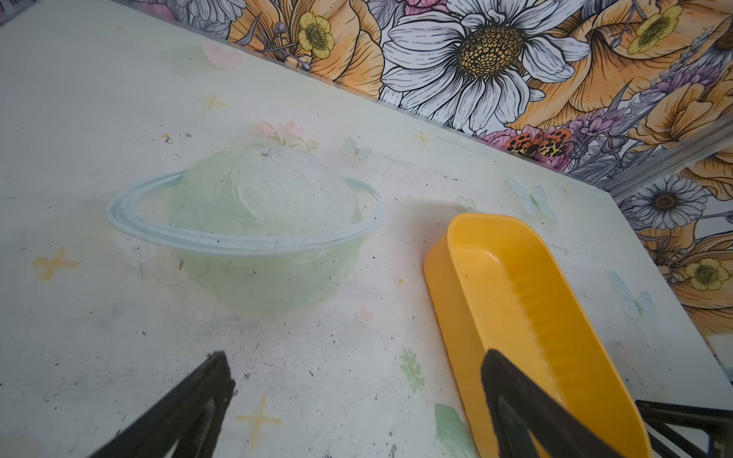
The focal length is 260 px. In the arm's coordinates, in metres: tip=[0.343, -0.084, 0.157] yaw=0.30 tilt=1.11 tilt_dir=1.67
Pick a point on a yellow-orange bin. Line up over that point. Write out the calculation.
Yellow-orange bin: at (512, 294)
Spot straight below the gripper: (290, 395)
Gap right in the picture ≈ 0.286 m
Gap up in the picture ≈ 0.112 m
Picture right, in the arm's axes = (cos(yaw), sin(yaw)) = (cos(0.30), sin(0.30)) = (0.955, 0.296)
Picture up, in the arm's axes = (-sin(yaw), cos(yaw)) = (-0.296, 0.955)
Move = gap right * picture right + gap up * picture up = 0.286 * (0.955, 0.296) + 0.112 * (-0.296, 0.955) = (0.240, 0.192) m
Goal = tip + move = (0.343, -0.084) + (0.240, 0.192) = (0.583, 0.108) m
Distance to move = sqrt(0.240^2 + 0.192^2) = 0.307 m
Lined up to begin with (within 0.02 m)? 0.307 >= 0.02, so no
